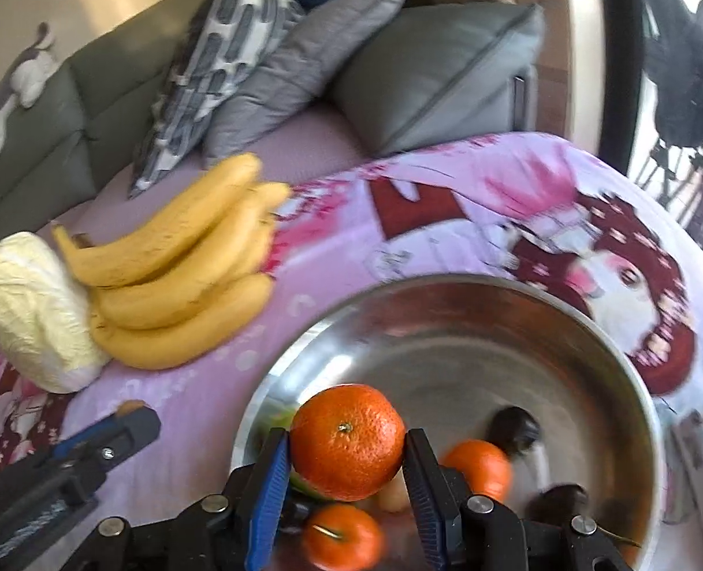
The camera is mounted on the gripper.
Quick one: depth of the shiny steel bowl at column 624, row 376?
14.6 cm.
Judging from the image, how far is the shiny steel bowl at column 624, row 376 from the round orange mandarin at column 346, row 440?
15.7 cm.
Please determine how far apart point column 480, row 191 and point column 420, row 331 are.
17.8 cm.
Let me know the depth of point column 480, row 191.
32.3 cm.
